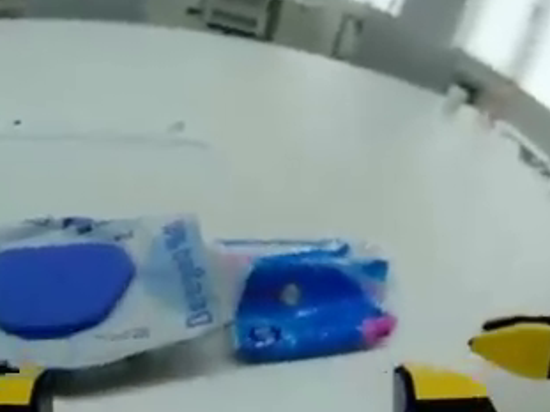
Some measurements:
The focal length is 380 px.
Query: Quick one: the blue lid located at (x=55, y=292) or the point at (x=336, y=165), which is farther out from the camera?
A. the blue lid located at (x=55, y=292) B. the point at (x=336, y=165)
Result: B.
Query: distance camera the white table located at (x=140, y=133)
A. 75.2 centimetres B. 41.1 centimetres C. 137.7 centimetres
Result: B.
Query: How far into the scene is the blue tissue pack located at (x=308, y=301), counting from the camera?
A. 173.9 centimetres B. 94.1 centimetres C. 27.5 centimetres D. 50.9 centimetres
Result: C.
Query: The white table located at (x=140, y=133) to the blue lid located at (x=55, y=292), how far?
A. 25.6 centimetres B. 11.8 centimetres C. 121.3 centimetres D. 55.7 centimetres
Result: A.
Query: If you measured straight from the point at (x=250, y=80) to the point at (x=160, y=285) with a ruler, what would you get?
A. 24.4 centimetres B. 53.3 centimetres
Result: B.
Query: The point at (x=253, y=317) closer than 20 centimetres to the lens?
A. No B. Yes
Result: A.
